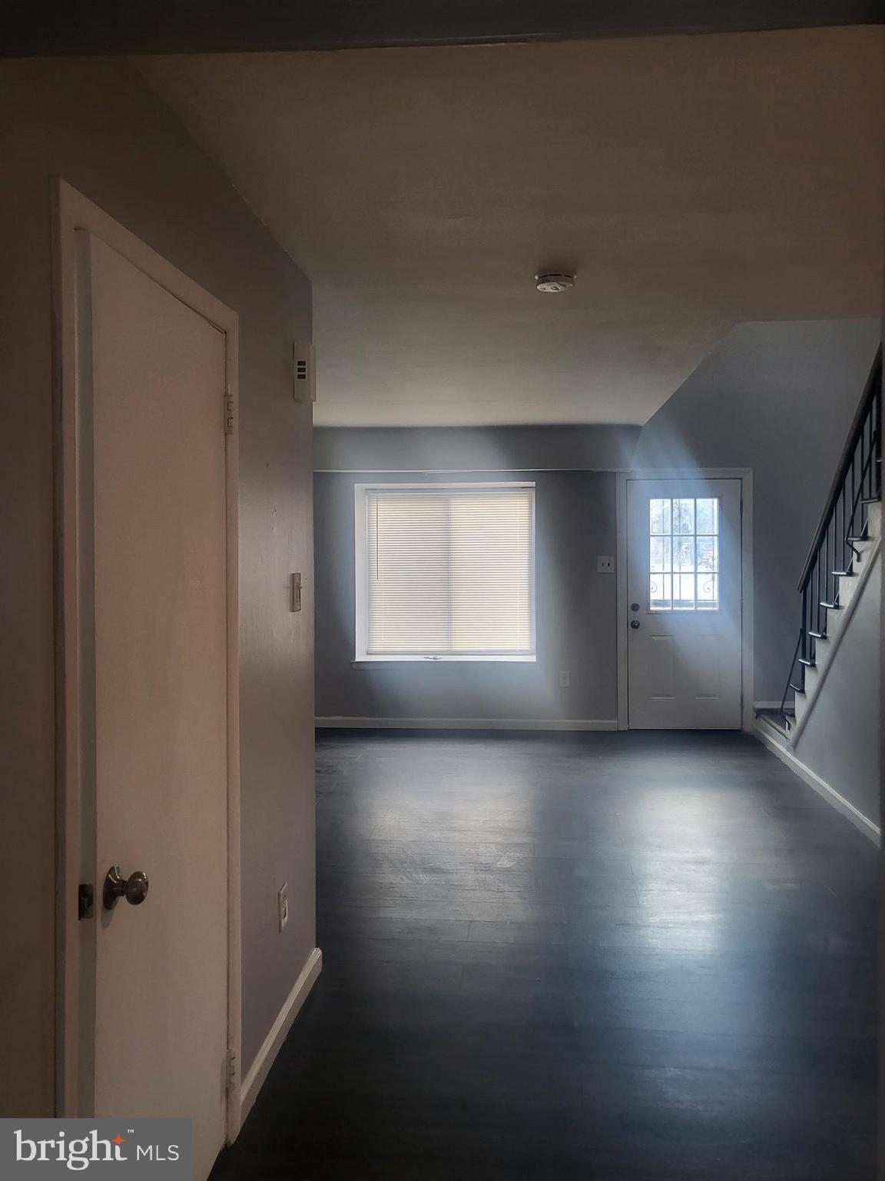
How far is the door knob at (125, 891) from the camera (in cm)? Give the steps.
Endpoints: (102, 889), (149, 889)
Physical size ≈ 8.1 cm
Size in pixels = 149 - 102 = 47 px
Focal length ≈ 890 px
Distance from the camera = focal length · physical size / size in pixels = 890 · 8.1 / 47 = 153.4 cm
